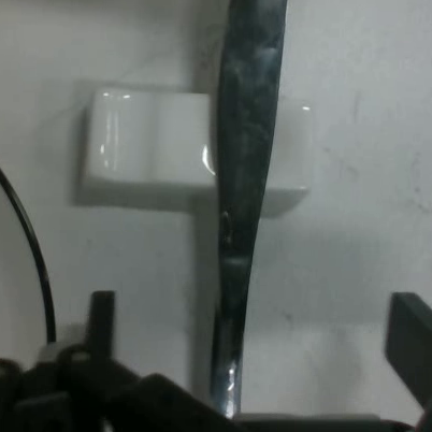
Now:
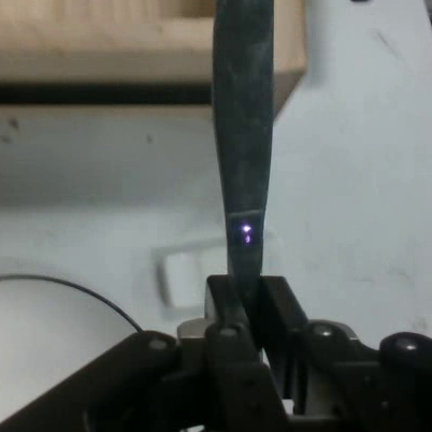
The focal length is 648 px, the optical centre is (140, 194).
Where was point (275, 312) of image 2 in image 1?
on the gripper
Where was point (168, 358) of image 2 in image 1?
on the gripper
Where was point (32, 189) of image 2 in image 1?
out of view
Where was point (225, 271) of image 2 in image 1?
[194, 139]
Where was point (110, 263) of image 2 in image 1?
[3, 88]
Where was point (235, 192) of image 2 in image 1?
moved
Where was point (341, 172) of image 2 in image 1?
[429, 30]
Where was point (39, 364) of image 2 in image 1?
out of view
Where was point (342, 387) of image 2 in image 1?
on the gripper
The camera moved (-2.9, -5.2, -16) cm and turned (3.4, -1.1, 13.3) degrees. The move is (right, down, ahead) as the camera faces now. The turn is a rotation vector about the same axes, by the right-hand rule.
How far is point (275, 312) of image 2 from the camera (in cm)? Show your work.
Match in image 1: it moves with the camera, so can't triangulate
Depth by eye: about 15.7 cm
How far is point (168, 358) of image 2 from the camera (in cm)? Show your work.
Match in image 1: it moves with the camera, so can't triangulate
Depth by eye: about 12.9 cm
